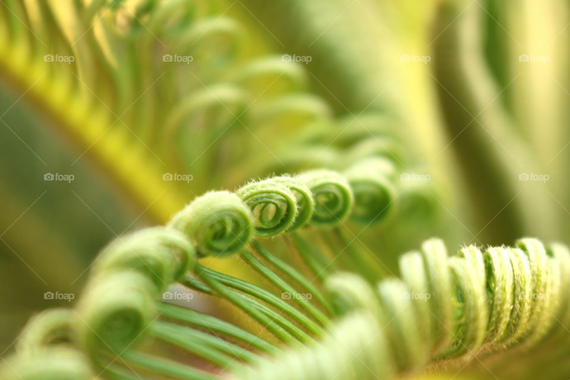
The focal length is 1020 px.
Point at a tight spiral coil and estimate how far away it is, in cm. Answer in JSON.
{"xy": [149, 255], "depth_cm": 15.6}
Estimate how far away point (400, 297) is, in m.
0.168
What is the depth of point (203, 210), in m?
0.168
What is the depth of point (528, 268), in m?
0.177
